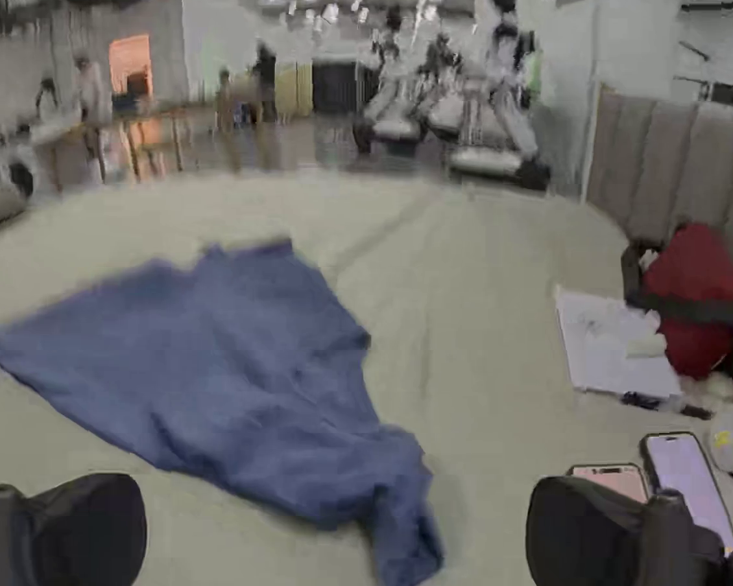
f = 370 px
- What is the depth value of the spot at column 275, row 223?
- In this image, the depth of the spot at column 275, row 223 is roughly 806 mm.
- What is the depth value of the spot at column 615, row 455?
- In this image, the depth of the spot at column 615, row 455 is roughly 296 mm.
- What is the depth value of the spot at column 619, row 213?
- In this image, the depth of the spot at column 619, row 213 is roughly 786 mm.
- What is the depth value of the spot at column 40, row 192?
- In this image, the depth of the spot at column 40, row 192 is roughly 2034 mm.
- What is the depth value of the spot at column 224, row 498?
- In this image, the depth of the spot at column 224, row 498 is roughly 268 mm.
